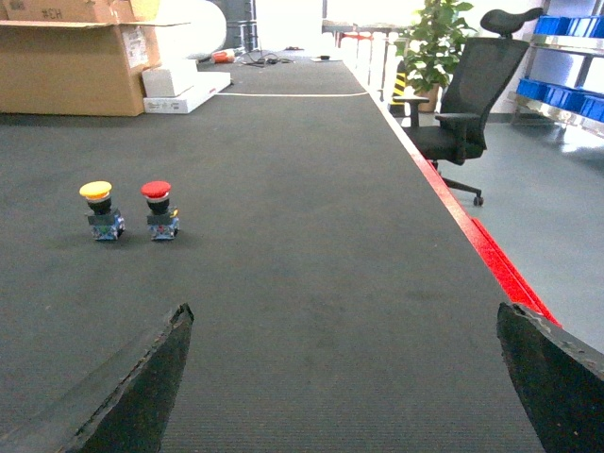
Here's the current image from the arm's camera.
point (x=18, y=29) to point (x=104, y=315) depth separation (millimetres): 607
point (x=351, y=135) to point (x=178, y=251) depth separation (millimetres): 482
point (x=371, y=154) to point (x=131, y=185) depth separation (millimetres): 172
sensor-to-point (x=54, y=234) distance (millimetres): 548
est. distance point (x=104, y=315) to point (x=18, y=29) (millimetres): 1042
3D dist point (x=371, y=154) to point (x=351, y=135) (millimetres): 142
